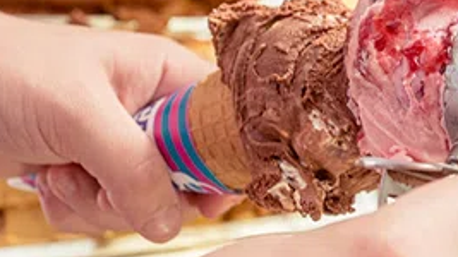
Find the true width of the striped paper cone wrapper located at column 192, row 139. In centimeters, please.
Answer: 4.8 centimeters
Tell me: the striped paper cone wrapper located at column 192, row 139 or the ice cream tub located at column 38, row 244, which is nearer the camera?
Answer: the striped paper cone wrapper
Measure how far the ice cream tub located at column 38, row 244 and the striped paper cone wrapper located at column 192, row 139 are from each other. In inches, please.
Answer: 8.6 inches
